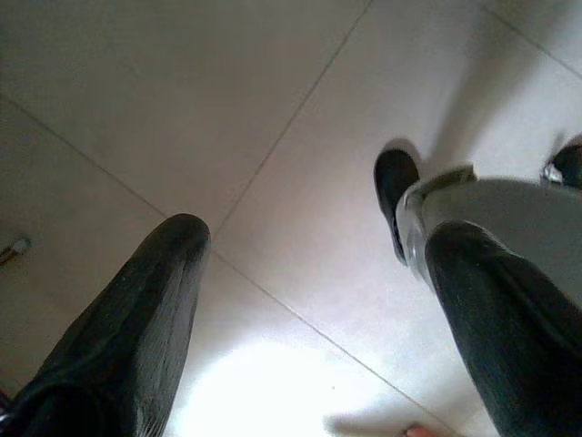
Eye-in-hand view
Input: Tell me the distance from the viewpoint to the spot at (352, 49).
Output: 55.9 centimetres.
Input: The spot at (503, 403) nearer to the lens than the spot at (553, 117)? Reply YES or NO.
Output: YES.
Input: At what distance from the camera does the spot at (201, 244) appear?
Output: 9.4 centimetres.
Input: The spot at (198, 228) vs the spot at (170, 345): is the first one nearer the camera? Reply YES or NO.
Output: NO.
